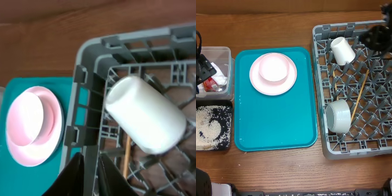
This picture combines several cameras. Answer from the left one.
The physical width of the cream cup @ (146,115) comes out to 6.2 cm.
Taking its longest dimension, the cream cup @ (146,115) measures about 9.9 cm.
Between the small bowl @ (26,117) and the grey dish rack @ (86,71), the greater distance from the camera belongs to the small bowl.
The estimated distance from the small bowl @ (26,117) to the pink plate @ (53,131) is 10.2 cm.
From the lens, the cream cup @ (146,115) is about 19.6 cm away.
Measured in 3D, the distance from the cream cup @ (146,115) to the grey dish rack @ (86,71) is 12.8 cm.
